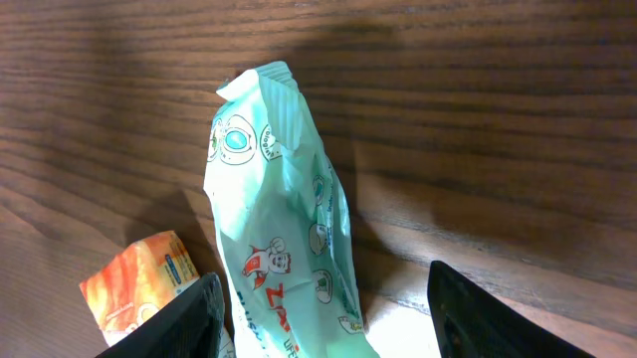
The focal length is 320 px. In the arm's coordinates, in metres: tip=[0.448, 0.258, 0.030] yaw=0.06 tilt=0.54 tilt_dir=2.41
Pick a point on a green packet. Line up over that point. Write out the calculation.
Green packet: pixel (273, 188)
Where the gripper would land: (321, 289)
Gap right in the image ≈ -0.012 m
Gap up in the image ≈ 0.032 m
Image right, in the arm's axes = (cos(yaw), sin(yaw)) = (cos(0.06), sin(0.06)) = (0.998, 0.060)
Image up, in the arm's axes = (-sin(yaw), cos(yaw)) = (-0.060, 0.998)
Move = gap right × image right + gap up × image up = -0.012 × (0.998, 0.060) + 0.032 × (-0.060, 0.998) = (-0.014, 0.031) m
Target = tip + move = (0.448, 0.258) + (-0.014, 0.031) = (0.434, 0.289) m
Distance to move = √((-0.014)² + 0.031²) = 0.034 m
Lined up before moving (within 0.02 m)? 0.034 ≥ 0.02, so no
